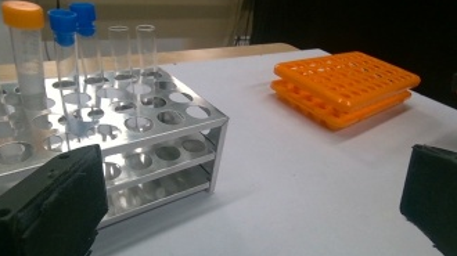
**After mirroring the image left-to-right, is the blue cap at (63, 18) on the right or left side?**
Right

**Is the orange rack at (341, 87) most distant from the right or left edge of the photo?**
Left

